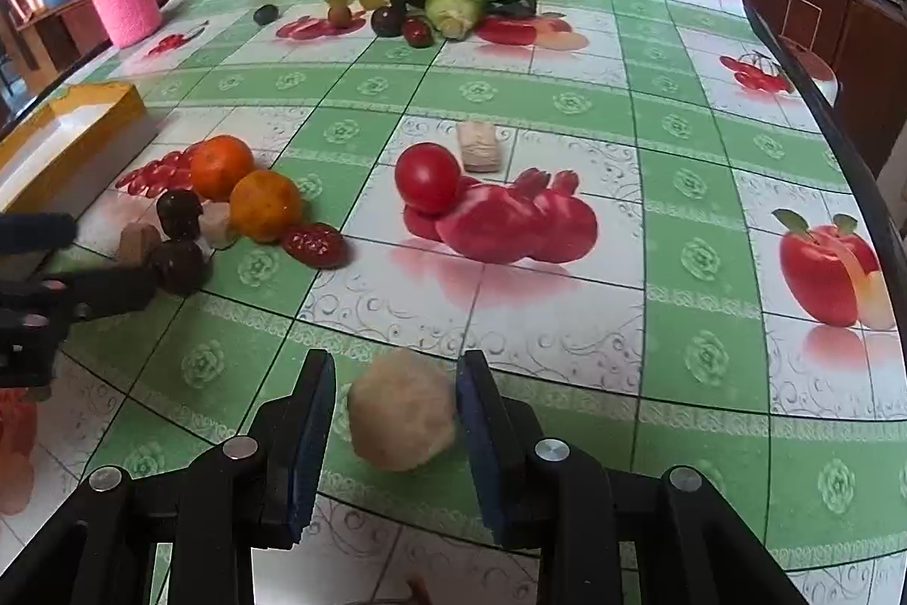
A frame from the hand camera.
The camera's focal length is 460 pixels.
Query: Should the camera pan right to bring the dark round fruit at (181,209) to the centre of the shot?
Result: No.
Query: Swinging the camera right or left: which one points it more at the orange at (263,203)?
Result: Left.
